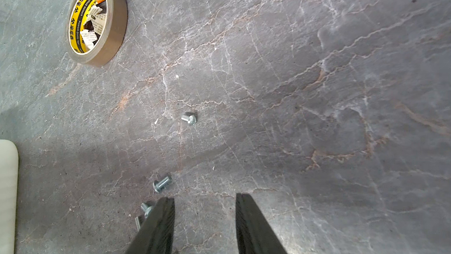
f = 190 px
How far must I push the gripper forward so the fingertips line up with the screw located at column 160, row 185? No need to be exact.
=> Approximately 7 cm.
Can you confirm the screw located at column 160, row 185 lies to the right of the end effector?
=> No.
